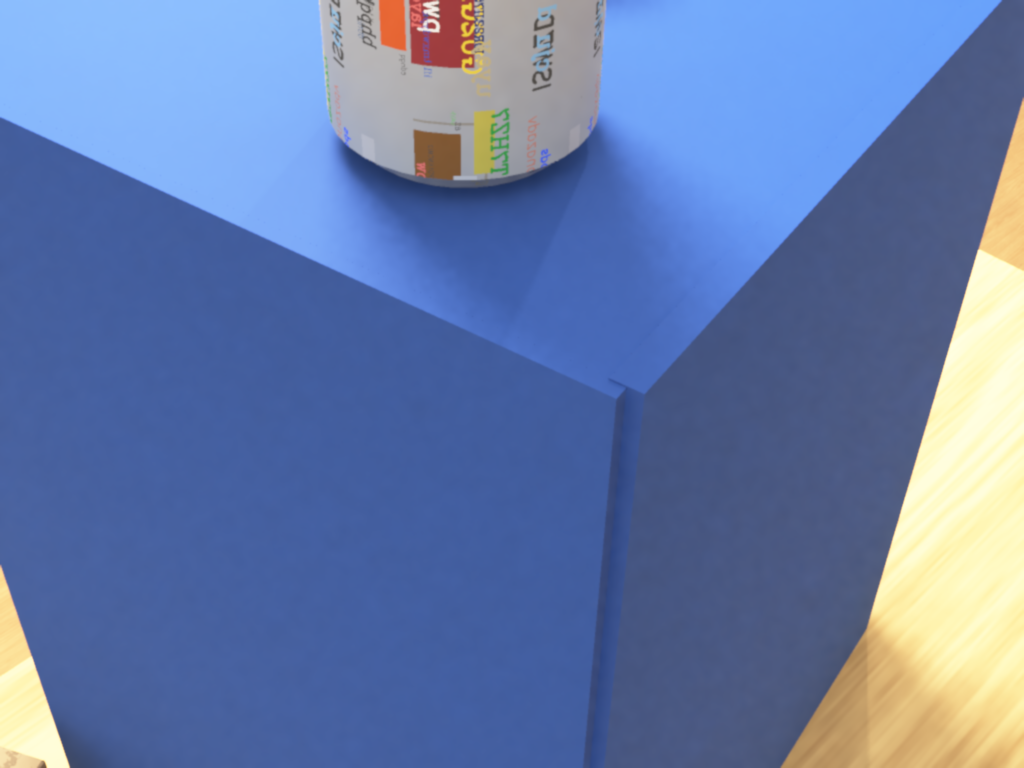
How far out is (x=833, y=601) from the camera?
523mm

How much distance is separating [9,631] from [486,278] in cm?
165.2

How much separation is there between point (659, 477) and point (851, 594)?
0.29 meters

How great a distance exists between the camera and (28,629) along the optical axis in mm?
501

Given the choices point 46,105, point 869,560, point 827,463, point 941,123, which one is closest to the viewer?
point 46,105

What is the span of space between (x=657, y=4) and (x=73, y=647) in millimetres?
289

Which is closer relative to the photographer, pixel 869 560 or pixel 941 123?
pixel 941 123

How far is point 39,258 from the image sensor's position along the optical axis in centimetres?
34.8

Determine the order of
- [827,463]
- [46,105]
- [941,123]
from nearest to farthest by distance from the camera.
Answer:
[46,105], [941,123], [827,463]

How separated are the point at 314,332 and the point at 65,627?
22.9 cm

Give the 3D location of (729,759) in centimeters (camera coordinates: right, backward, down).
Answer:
(7.2, -47.2, 12.4)

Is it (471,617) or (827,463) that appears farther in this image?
(827,463)

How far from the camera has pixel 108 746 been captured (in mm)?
522

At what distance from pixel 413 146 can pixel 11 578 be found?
0.874ft

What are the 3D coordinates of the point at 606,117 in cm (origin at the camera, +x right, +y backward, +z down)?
(2.2, -32.6, -6.1)

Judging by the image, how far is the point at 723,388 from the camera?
297 millimetres

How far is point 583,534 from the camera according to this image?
28.5cm

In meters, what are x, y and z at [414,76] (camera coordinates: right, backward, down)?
(-0.019, -0.281, -0.060)

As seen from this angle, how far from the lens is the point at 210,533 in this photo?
0.38m

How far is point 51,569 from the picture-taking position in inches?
17.99

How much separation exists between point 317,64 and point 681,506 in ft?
0.45

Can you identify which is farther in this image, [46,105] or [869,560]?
[869,560]

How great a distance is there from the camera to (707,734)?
0.42 metres
